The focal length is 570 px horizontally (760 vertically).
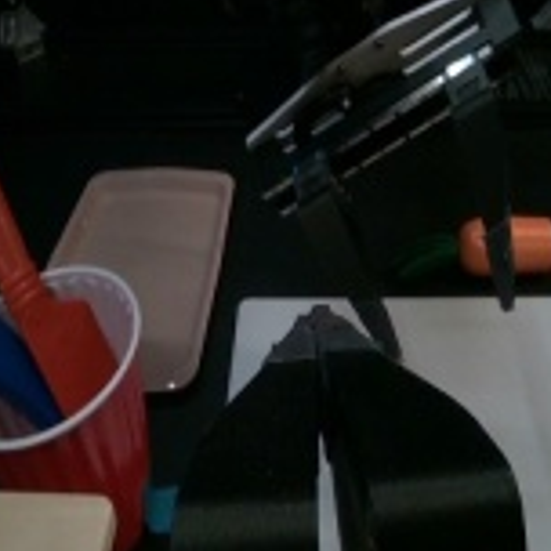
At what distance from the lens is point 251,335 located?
45.1cm

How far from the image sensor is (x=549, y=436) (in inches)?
14.81

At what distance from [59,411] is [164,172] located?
11.59 inches

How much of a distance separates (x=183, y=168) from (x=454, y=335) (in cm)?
31.9

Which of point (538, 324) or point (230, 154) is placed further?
point (230, 154)

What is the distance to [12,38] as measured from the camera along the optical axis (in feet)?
2.81

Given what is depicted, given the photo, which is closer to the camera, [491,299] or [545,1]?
[491,299]

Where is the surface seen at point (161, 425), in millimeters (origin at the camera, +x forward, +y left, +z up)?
(408, 81, -80)

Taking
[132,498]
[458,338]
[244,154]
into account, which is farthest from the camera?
[244,154]

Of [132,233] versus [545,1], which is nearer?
[132,233]

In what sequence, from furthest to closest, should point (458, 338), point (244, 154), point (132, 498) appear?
point (244, 154) → point (458, 338) → point (132, 498)

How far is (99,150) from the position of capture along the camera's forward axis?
0.65 meters

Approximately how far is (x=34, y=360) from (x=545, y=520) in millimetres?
313

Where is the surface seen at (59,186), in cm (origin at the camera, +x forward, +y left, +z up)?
(60.6, 22.7, 7.1)

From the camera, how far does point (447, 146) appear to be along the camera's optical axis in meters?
0.60

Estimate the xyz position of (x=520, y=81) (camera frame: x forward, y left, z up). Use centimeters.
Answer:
(68.0, -30.3, 18.0)

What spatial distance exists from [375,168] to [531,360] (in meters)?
0.23

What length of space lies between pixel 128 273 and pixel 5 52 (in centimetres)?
49.3

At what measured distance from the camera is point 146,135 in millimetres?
661

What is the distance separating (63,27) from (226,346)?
23.88 inches

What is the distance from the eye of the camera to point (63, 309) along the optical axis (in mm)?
339

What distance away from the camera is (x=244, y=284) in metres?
0.49

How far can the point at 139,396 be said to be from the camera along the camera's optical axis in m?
0.32
